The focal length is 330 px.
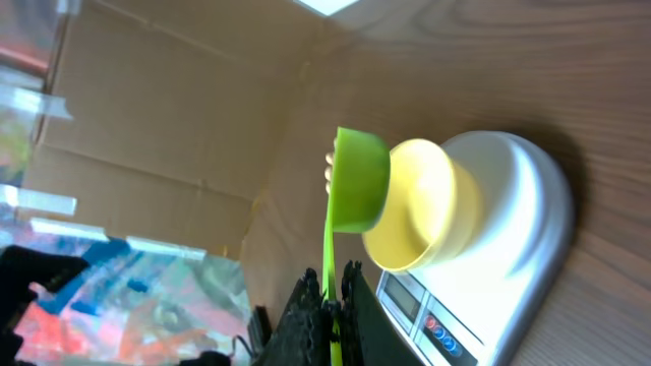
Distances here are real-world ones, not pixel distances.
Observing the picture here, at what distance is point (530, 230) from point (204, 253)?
3.294 ft

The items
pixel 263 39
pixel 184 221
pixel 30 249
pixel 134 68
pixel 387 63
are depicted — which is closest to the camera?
pixel 30 249

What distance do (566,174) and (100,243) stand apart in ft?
3.63

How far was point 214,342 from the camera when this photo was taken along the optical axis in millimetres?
1159

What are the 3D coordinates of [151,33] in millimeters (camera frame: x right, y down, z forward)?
(-442, -383, 844)

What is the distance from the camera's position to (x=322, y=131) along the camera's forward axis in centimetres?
73.0

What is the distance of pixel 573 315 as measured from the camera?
0.23m

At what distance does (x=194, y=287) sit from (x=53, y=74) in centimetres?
71.7

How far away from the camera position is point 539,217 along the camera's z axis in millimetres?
230

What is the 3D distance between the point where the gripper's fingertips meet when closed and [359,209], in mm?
41

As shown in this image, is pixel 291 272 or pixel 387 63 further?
pixel 291 272

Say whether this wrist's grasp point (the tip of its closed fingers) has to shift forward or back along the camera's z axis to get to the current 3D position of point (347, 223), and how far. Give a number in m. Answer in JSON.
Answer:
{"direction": "forward", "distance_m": 0.031}

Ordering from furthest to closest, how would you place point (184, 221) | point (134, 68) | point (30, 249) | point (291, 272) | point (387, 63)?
point (184, 221) > point (134, 68) > point (291, 272) > point (387, 63) > point (30, 249)

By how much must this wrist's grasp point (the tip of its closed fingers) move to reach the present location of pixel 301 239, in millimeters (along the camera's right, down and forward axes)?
(-42, 82, 573)

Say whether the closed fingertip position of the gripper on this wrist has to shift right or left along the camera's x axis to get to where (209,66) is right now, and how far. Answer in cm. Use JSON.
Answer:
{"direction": "left", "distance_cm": 31.3}

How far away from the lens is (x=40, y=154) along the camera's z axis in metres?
0.85

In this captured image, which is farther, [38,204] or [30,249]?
[38,204]

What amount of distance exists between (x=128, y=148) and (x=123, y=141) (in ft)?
0.07

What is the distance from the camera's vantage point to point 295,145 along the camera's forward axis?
0.87 meters

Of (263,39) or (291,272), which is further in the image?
(263,39)

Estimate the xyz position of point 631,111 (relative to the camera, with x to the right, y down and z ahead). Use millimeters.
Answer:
(216, -49, 229)

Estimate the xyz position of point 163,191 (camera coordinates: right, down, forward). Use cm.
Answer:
(-46.8, 3.0, 96.7)

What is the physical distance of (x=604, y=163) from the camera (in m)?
0.23

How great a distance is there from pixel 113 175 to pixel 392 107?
80.6 cm

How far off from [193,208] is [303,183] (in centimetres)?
45.0

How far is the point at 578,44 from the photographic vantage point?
275 mm

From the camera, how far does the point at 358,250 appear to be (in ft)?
1.57
